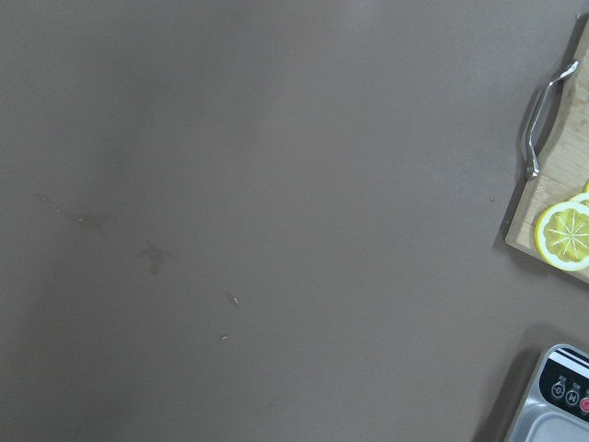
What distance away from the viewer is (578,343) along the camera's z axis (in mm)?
382

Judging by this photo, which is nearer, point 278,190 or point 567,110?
point 278,190

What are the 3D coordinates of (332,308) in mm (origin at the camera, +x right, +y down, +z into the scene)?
(31, 70, 353)

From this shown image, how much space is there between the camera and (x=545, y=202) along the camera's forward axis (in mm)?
366

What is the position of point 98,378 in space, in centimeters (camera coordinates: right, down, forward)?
(-15.0, 11.8, 32.6)

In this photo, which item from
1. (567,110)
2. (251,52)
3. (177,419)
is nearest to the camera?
(177,419)

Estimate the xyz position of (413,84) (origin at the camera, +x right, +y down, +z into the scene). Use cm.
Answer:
(10.3, -12.1, 37.2)

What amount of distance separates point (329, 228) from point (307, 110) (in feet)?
0.329

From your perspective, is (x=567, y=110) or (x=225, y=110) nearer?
(x=225, y=110)

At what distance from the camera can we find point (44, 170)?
1.074ft

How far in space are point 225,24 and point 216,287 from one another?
21.5 centimetres

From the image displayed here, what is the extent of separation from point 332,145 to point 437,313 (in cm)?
16.9

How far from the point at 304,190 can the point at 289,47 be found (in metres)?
0.120

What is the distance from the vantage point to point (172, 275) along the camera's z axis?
337 mm

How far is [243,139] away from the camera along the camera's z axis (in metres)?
0.349

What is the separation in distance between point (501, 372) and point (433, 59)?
0.279 metres

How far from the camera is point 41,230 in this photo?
0.325m

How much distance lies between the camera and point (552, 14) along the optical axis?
0.393 m

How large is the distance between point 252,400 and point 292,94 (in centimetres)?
25.0

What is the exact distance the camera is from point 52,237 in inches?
12.83

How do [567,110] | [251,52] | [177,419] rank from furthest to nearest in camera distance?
1. [567,110]
2. [251,52]
3. [177,419]

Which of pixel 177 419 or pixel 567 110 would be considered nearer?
pixel 177 419

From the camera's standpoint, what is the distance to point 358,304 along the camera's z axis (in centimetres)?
35.6
